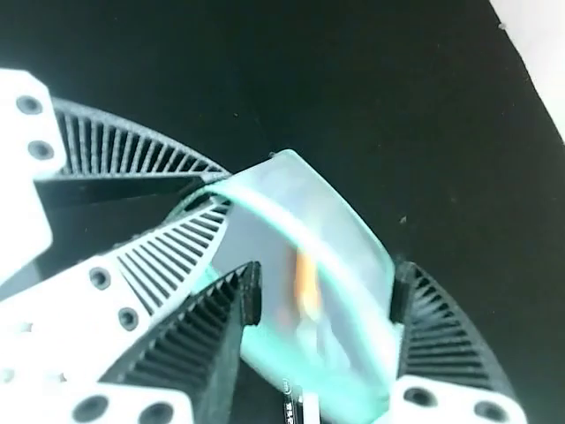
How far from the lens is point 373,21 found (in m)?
0.389

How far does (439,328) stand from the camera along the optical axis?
9.5cm

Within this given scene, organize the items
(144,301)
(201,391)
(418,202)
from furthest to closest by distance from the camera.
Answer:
(418,202) → (144,301) → (201,391)

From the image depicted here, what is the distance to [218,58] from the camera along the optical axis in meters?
0.344

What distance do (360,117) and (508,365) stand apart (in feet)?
0.831

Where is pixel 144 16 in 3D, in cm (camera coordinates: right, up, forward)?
(-12.4, 16.4, 33.6)

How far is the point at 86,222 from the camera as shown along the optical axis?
289mm

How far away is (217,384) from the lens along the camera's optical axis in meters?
0.093

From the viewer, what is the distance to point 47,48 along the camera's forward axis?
308 millimetres

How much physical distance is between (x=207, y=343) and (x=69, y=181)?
0.070 metres

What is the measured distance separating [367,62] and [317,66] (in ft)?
0.168

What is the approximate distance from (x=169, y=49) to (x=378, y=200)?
219 mm

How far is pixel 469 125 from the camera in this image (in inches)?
15.33

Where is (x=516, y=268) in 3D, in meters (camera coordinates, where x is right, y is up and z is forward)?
(0.206, -0.051, 0.369)

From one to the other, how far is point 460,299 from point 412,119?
0.557 ft

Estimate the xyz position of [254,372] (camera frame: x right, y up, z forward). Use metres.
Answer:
(-0.028, -0.119, 0.298)

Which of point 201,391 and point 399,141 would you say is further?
point 399,141

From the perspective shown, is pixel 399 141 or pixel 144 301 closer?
pixel 144 301

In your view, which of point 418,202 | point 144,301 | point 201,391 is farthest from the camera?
point 418,202

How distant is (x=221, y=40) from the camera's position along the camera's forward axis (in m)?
0.348

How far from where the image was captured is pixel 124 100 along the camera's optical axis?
31.6 cm

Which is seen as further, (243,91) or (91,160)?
(243,91)
